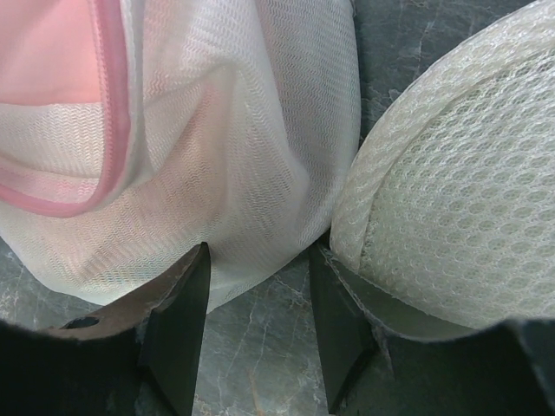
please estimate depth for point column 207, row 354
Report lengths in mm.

Point column 207, row 354 sits 162 millimetres from the camera.

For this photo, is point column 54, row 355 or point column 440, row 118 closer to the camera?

Of point column 54, row 355 and point column 440, row 118, the shallower in depth is point column 54, row 355.

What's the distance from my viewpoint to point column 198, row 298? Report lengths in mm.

The photo places point column 198, row 298 at a depth of 114 millimetres.

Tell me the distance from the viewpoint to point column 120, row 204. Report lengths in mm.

The photo places point column 120, row 204 at a depth of 128 millimetres.

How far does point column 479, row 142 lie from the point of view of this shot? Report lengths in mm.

Point column 479, row 142 appears at a camera distance of 126 millimetres.

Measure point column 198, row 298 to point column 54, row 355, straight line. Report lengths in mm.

The real-world distance between point column 198, row 298 and point column 54, row 355 is approximately 72 millimetres.

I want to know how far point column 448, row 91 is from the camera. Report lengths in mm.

Judging by eye, point column 448, row 91 is 123 millimetres from the camera.

